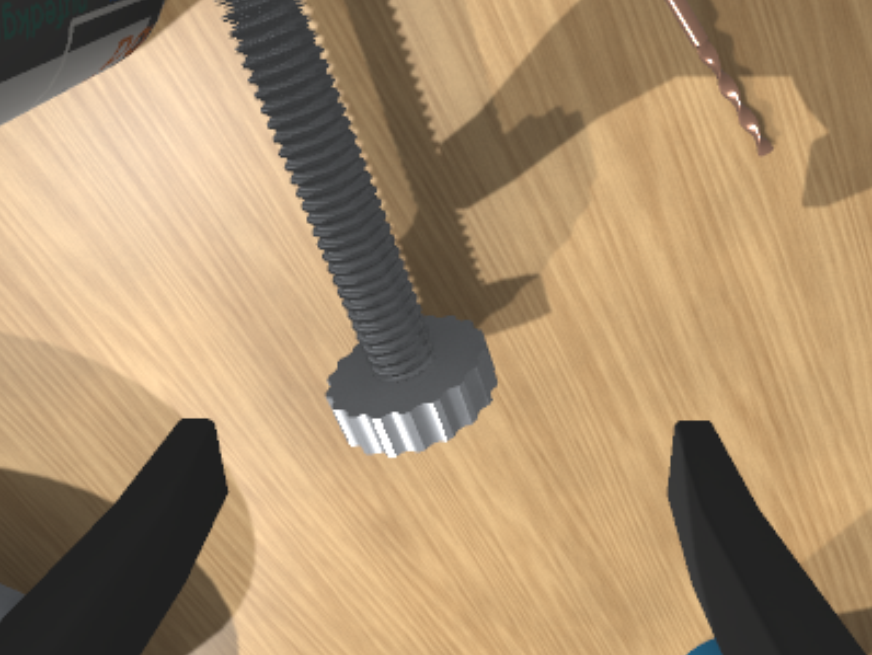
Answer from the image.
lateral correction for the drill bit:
0.049m right.
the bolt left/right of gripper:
Left.
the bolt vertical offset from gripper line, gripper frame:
0.020m up.
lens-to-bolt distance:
0.157m.
